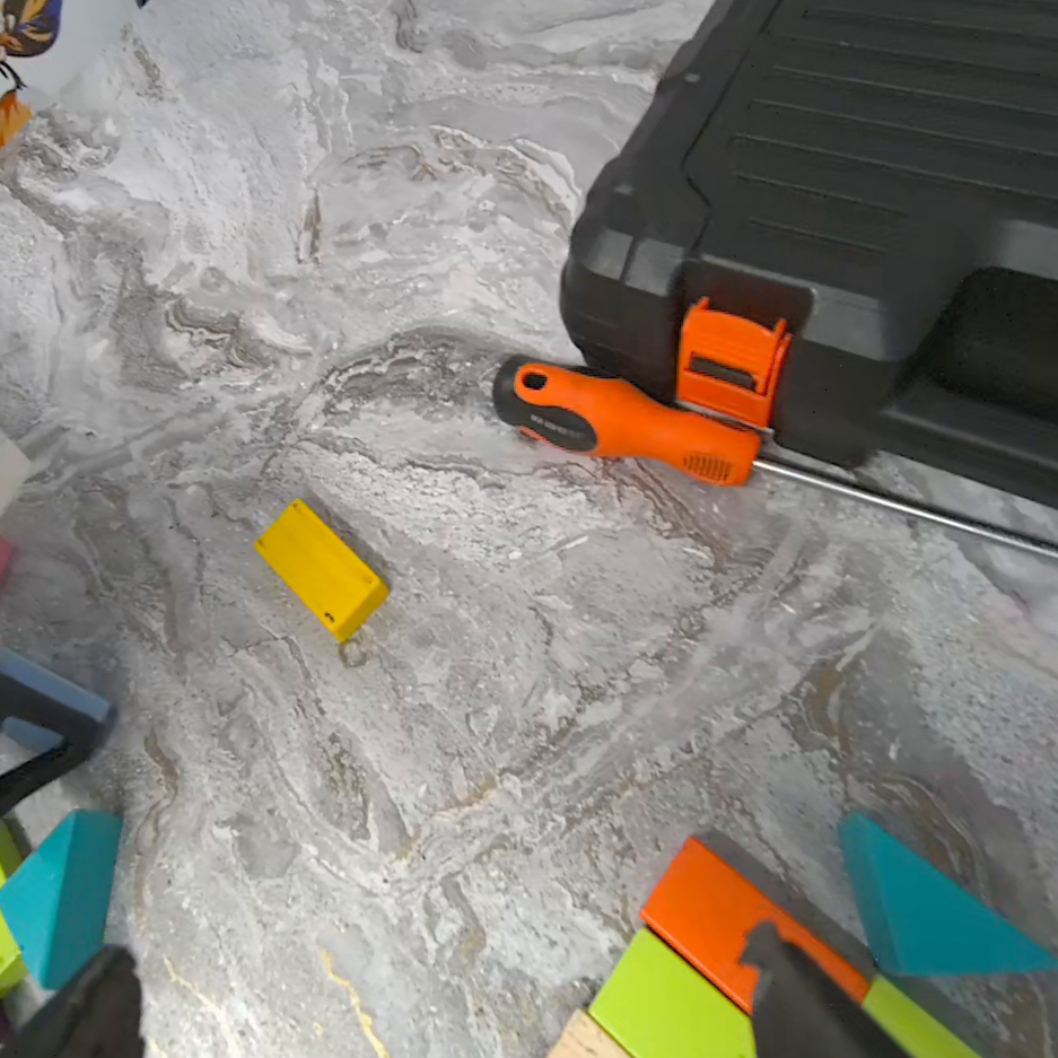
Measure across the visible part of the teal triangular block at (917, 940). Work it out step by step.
True size ≈ 3.0 cm
Opposite edges: (892, 975), (958, 886)
Size in the image = √((958 - 892)² + (975 - 886)²) = 111 px
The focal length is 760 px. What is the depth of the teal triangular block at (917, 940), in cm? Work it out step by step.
Distance = focal length · true size / size in the image = 760 · 3.0 / 111 = 20.5 cm
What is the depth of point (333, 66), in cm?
49.2
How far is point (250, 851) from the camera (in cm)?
29.4
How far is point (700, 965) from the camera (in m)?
0.232
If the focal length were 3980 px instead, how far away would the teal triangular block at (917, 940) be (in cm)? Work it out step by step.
Distance = focal length · true size / size in the image = 3980 · 3.0 / 111 = 107.6 cm
